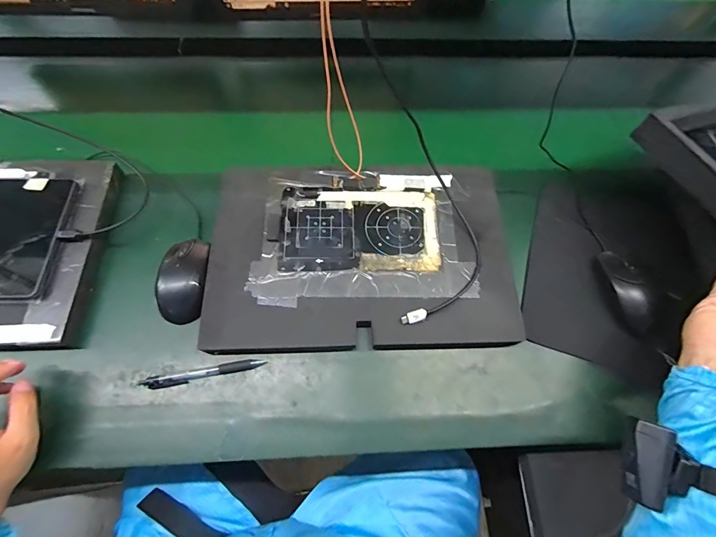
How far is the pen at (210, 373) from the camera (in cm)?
41.5
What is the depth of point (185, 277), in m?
0.44
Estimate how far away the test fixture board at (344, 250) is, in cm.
47.6
